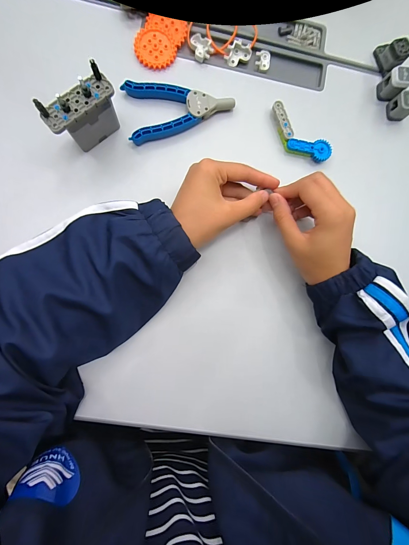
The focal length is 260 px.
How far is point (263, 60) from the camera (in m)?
0.331
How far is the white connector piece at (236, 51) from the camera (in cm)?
32.4
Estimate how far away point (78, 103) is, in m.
0.261
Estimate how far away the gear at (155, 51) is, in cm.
31.2
